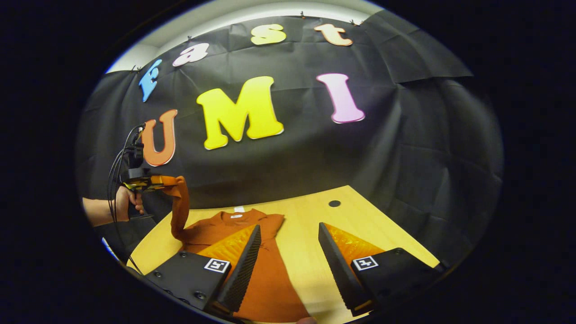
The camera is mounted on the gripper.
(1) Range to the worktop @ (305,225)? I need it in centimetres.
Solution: 48.9 centimetres
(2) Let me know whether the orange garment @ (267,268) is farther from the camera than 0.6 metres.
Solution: no
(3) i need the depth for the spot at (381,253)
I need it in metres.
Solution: 0.063 metres
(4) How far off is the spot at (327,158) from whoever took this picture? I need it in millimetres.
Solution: 659 millimetres
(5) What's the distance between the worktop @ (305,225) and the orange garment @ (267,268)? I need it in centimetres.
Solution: 23.7 centimetres
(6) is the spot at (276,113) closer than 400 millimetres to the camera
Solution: no
